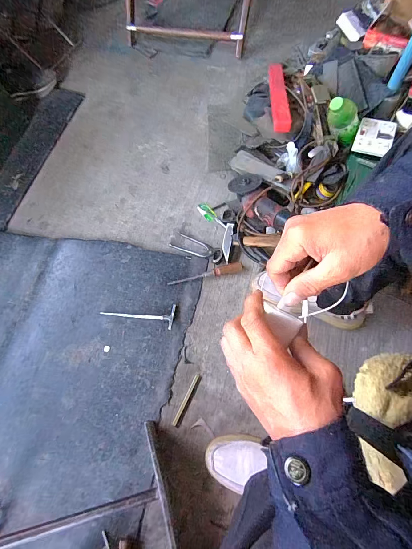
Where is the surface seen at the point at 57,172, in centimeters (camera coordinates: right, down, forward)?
(-48.1, -33.1, 91.7)

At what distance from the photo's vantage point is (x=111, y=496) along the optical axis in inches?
21.65

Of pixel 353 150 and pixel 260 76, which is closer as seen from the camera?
pixel 353 150

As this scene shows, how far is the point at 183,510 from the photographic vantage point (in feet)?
1.699

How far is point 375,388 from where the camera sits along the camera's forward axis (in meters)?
0.404

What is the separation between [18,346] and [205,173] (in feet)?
2.323

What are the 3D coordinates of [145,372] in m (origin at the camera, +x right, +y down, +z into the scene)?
(-0.139, 0.225, 0.651)

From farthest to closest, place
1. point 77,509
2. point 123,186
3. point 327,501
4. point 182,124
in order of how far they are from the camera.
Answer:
1. point 182,124
2. point 123,186
3. point 77,509
4. point 327,501

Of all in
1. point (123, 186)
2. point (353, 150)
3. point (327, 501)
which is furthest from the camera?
point (123, 186)

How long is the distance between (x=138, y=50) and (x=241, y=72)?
0.439 m

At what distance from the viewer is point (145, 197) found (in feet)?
2.877

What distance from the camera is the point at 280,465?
0.738 ft

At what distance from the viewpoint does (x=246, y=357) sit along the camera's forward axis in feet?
0.862

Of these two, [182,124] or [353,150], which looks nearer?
[353,150]

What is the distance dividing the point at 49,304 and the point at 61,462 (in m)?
0.357

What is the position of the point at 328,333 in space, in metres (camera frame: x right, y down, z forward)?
(0.289, 0.140, 0.670)

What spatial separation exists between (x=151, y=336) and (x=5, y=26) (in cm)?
120.2

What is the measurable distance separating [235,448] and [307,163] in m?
0.758

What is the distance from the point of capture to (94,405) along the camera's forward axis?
0.623 metres

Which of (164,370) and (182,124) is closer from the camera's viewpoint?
(164,370)

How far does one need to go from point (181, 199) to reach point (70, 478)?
0.735 m

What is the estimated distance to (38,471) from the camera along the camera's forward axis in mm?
571

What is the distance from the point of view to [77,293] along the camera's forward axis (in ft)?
2.403
